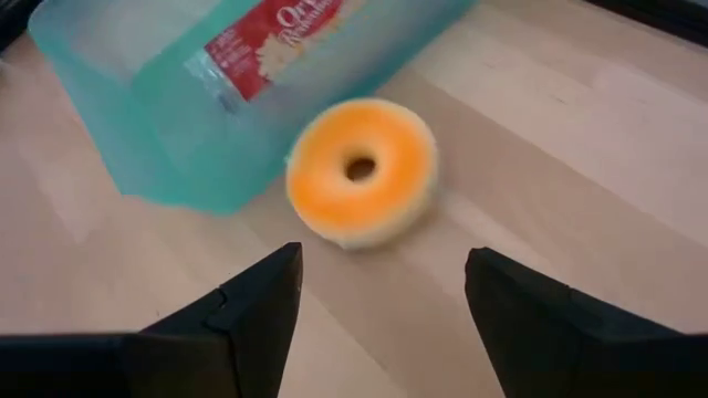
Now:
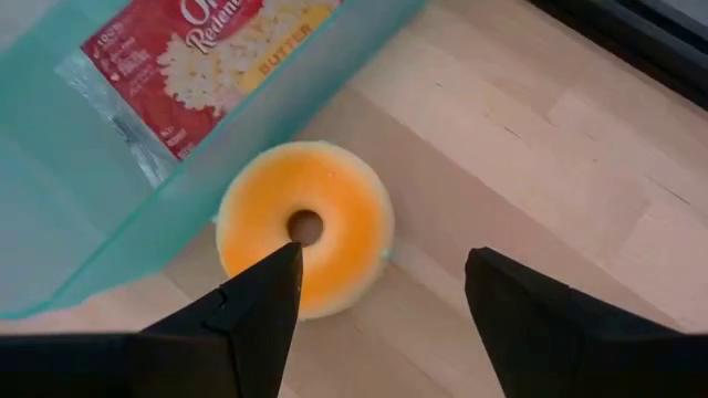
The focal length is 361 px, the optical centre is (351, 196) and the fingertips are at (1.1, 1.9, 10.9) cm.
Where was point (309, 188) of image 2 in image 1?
[367, 135]
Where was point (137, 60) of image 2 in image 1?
[242, 52]
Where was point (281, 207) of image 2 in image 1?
[343, 149]
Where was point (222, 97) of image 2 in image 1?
[303, 76]
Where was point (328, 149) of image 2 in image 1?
[386, 105]
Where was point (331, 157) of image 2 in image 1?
[388, 112]
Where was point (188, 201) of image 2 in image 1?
[265, 144]
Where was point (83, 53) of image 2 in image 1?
[205, 51]
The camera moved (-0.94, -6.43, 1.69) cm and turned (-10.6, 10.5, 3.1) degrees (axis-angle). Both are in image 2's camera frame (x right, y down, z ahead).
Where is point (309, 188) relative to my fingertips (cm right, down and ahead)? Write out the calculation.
Match in image 1: (367, 135)
Lens distortion: small
Without the rotation = (367, 135) rotated by (10.6, -10.5, -3.1) degrees = (294, 63)
Disparity in y = 63 - 188 = -125 px
Pixels from centre = 63 - 196 = -133 px
Depth = (focal length * move down - pixels from centre * move ahead) / disparity = (361 * (-6.43) - (-133) * 1.69) / (-125) = (-2321.23 - (-224.77)) / (-125) = -2096.46 / (-125) = 16.8 cm
Right of the camera = (x - centre x) * depth / focal length = (309 - 351) * 16.8 / 361 = -2.0 cm
Down from the camera = (y - centre y) * depth / focal length = (188 - 196) * 16.8 / 361 = -0.4 cm
From the fingertips = (right, down, depth) - fingertips = (-2.0, -0.4, 16.8) - (1.1, 1.9, 10.9) = (-3.1, -2.3, 5.9) cm
Would the fingertips close on that exact spot? no
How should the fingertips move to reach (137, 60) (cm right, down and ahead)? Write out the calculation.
Match in image 1: (242, 52)
Lens distortion: small
Without the rotation = (242, 52) rotated by (10.6, -10.5, -3.1) degrees = (137, -40)
Disparity in y = -40 - 60 = -100 px
Pixels from centre = -40 - 196 = -236 px
Depth = (focal length * move down - pixels from centre * move ahead) / disparity = (361 * (-6.43) - (-236) * 1.69) / (-100) = (-2321.23 - (-398.84)) / (-100) = -1922.39 / (-100) = 19.2 cm
Right of the camera ~ -11.5 cm
Down from the camera ~ -7.4 cm
From the fingertips = (right, down, depth) - fingertips = (-11.5, -7.4, 19.2) - (1.1, 1.9, 10.9) = (-12.6, -9.3, 8.3) cm
Would the fingertips close on that exact spot? no
